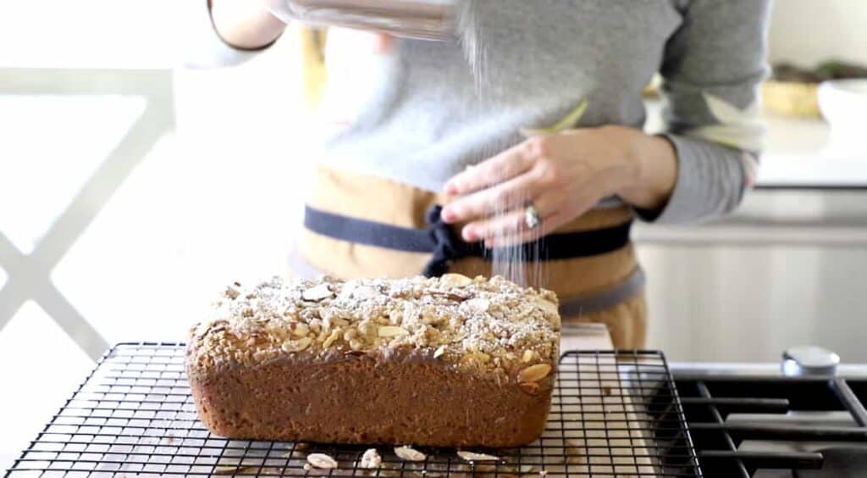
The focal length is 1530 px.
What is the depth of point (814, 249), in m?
1.858
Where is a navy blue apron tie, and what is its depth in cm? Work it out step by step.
Location: (453, 244)
Edge pixels: (304, 225), (621, 247)
Size in the image = sqrt((621 - 304)^2 + (247 - 225)^2) = 318 px
Real size ≈ 27.2 cm
Distance from the camera = focal length * real size / size in the image = 1530 * 27.2 / 318 = 130.9 cm
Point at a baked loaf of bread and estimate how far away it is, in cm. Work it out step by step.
Location: (379, 363)
Edge pixels: (186, 365), (555, 360)
Size in the image = sqrt((555 - 186)^2 + (365 - 360)^2) = 369 px
Real size ≈ 24.7 cm
Distance from the camera = focal length * real size / size in the image = 1530 * 24.7 / 369 = 102.4 cm
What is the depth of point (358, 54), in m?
1.283
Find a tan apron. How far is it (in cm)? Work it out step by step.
Location: (410, 264)
Edge pixels: (309, 204), (642, 292)
Size in the image = sqrt((642 - 309)^2 + (292 - 204)^2) = 344 px
Real size ≈ 29.9 cm
Distance from the camera = focal length * real size / size in the image = 1530 * 29.9 / 344 = 133.0 cm
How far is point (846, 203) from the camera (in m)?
1.821
